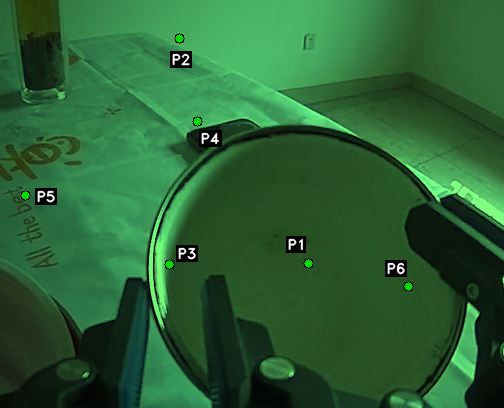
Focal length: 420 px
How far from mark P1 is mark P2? around 1965 mm
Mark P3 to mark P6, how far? around 90 mm
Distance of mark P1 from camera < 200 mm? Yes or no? yes
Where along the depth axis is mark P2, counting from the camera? around 1910 mm
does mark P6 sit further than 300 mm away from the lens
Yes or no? no
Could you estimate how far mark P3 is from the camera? around 140 mm
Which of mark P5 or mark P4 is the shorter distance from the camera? mark P5
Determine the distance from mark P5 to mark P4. around 195 mm
